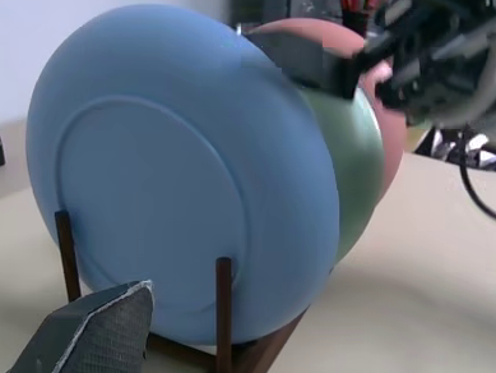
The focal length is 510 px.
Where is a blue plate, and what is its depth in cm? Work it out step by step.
Pixel: (181, 152)
Edges: (81, 28), (285, 322)
Apparent size = √((285 - 81)² + (322 - 28)²) = 358 px
Actual size ≈ 16.8 cm
Distance = focal length · actual size / apparent size = 510 · 16.8 / 358 = 23.9 cm
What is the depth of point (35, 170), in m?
0.267
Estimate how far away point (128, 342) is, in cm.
8.8
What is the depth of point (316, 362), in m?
0.316
